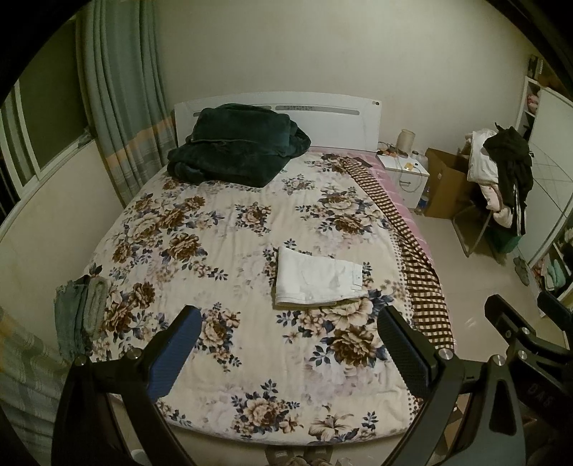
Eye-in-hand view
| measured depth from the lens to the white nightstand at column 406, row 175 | 1.58 m |
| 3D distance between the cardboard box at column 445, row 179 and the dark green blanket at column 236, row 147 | 1.73 m |
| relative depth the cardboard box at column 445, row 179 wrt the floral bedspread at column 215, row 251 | 0.62 m |
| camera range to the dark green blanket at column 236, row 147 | 1.25 m |
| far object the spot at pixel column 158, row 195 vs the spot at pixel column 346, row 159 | the spot at pixel column 346, row 159 |
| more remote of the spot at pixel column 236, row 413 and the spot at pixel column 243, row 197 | the spot at pixel column 243, row 197 |
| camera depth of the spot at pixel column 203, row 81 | 1.34 m |
